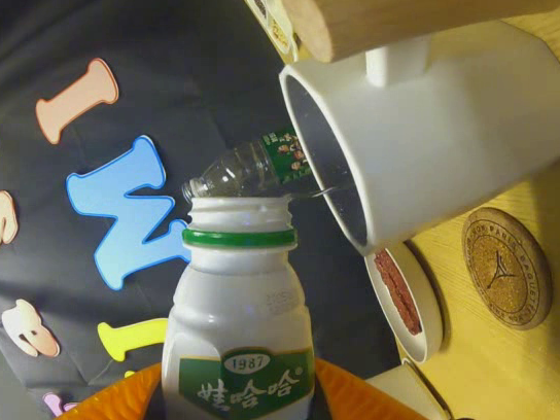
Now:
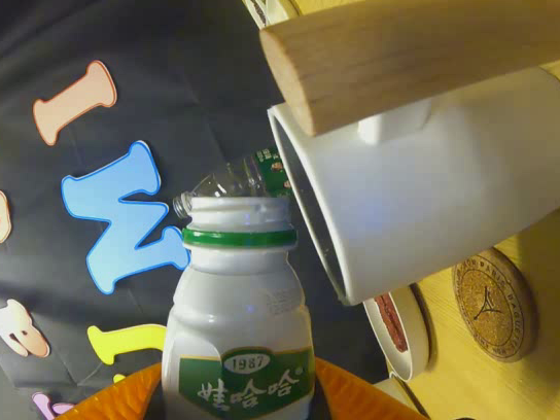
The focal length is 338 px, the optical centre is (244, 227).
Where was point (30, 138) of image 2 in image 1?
[33, 138]
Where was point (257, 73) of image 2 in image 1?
[258, 64]
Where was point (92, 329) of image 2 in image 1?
[102, 326]
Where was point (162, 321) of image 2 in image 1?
[165, 320]
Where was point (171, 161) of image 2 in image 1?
[175, 154]
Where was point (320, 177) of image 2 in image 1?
[336, 115]
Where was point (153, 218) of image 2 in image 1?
[160, 212]
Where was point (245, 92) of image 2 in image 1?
[246, 83]
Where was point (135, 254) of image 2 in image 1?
[142, 249]
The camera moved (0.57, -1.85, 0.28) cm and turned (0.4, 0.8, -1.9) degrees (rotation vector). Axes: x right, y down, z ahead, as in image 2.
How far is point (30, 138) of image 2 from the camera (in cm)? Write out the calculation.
Same point in image 1: (33, 138)
Lens distortion: too large to triangulate
Estimated depth ≈ 79.2 cm
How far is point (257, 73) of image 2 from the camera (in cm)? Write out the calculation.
Same point in image 1: (258, 64)
Lens distortion: too large to triangulate
Estimated depth ≈ 70.1 cm
